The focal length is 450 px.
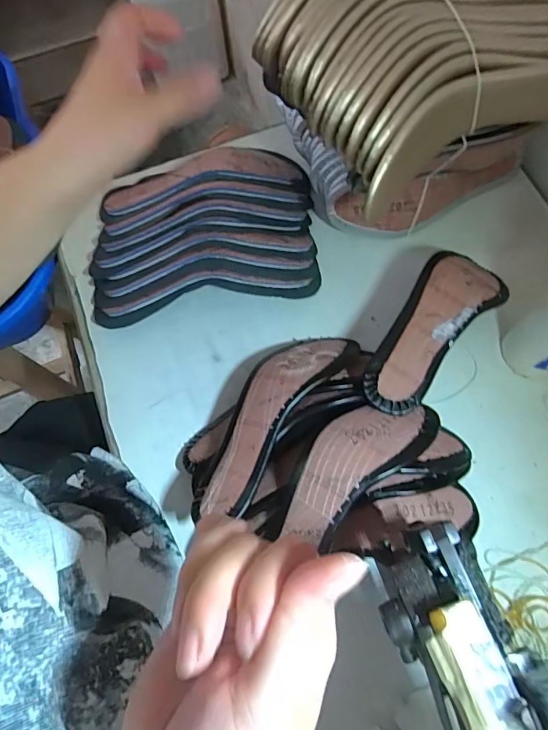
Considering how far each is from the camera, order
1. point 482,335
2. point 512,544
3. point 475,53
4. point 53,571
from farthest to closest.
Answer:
point 482,335
point 512,544
point 475,53
point 53,571

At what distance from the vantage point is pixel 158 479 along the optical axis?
1.370 ft

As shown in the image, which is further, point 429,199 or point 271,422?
point 429,199

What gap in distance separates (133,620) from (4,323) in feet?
1.230

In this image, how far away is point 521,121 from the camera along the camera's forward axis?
14.16 inches

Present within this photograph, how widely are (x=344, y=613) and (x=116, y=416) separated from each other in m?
0.281

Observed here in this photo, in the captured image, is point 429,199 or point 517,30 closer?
point 517,30

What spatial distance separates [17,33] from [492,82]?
1.867 metres

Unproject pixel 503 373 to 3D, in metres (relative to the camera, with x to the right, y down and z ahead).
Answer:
(0.220, 0.008, 0.428)

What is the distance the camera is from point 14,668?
0.640 ft

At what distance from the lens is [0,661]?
0.185 metres

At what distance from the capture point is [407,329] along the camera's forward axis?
1.231ft

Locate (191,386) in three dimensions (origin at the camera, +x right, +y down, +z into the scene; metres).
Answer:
(-0.083, 0.022, 0.446)

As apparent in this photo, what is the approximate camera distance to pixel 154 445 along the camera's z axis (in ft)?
1.407

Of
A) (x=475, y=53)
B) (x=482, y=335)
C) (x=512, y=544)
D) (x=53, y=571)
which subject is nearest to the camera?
(x=53, y=571)

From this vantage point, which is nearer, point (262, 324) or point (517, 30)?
point (517, 30)

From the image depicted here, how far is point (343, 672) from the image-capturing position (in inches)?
14.82

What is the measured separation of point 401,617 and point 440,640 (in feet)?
0.071

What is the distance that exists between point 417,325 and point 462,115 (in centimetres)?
16.2

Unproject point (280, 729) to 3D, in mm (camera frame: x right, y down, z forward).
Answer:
(2, 130, 159)

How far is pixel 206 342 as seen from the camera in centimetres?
45.6

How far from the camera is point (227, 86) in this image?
1.561m

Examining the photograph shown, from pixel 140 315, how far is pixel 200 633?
1.125ft
